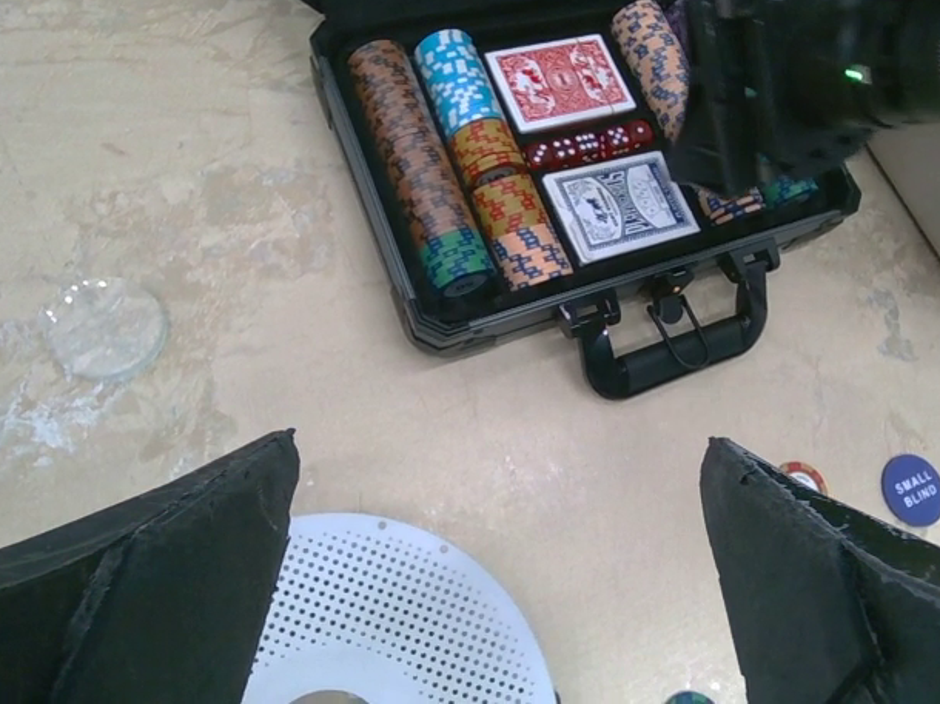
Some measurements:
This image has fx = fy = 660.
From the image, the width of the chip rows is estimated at 3.8 centimeters.
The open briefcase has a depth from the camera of 35.7 centimeters.
